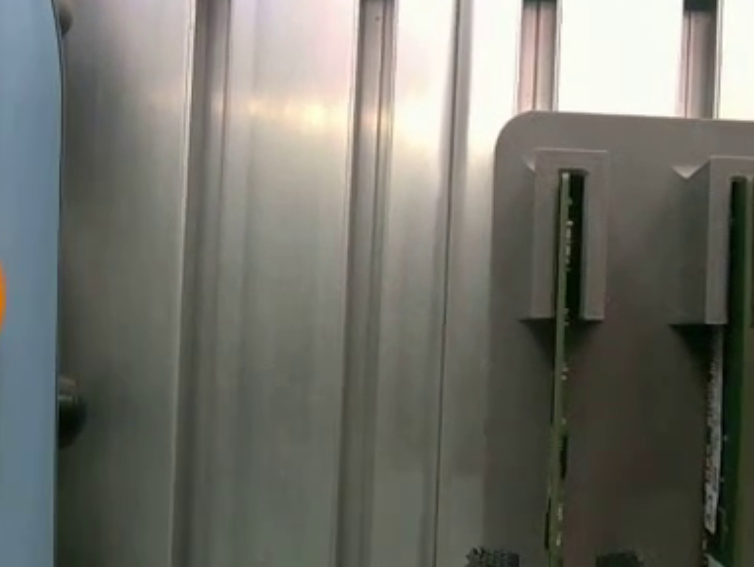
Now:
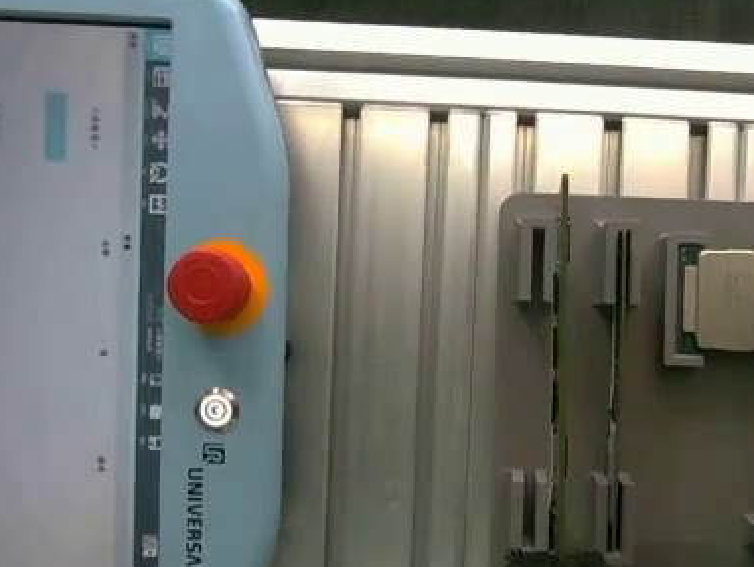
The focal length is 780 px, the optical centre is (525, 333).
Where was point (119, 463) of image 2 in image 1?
out of view
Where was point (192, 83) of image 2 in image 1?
out of view
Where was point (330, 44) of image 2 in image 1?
out of view
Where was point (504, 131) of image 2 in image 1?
[499, 2]
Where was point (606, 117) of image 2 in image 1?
out of view
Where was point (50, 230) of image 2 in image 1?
out of view
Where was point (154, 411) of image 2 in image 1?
out of view
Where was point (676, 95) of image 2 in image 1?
out of view
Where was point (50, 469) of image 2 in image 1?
out of view
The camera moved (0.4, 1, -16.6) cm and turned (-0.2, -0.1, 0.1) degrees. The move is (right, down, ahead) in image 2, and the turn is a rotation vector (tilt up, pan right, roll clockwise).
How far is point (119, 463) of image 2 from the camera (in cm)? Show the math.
Same point in image 1: out of view, so can't triangulate
Depth ≈ 31.9 cm
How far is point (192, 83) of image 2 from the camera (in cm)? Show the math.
Same point in image 1: out of view, so can't triangulate
Depth ≈ 31.1 cm
